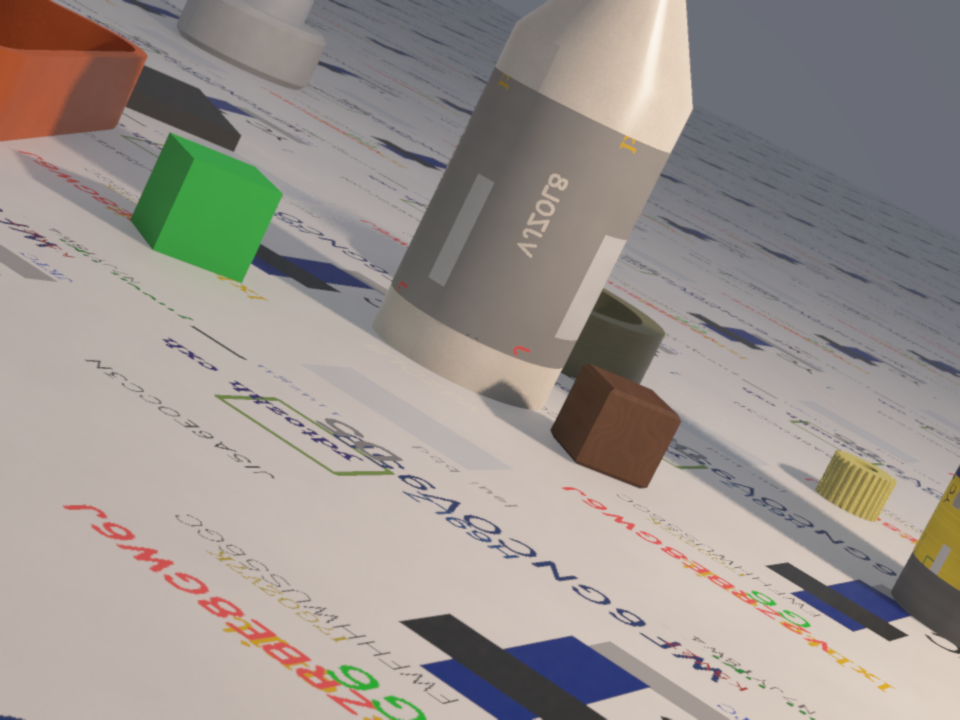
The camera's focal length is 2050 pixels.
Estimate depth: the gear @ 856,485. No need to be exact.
74 centimetres.
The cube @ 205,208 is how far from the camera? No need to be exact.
Maybe 62 centimetres.
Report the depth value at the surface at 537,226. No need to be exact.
I'd estimate 63 centimetres.
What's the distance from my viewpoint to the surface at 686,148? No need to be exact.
Roughly 284 centimetres from the viewpoint.
